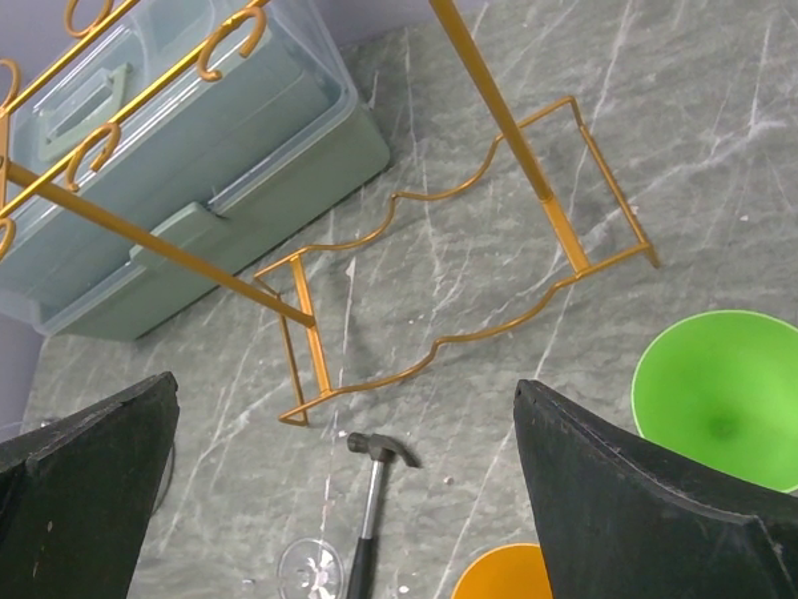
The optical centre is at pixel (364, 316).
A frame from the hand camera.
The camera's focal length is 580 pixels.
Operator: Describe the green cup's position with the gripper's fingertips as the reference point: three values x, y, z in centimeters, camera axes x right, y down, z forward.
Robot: (21.8, 2.4, 17.4)
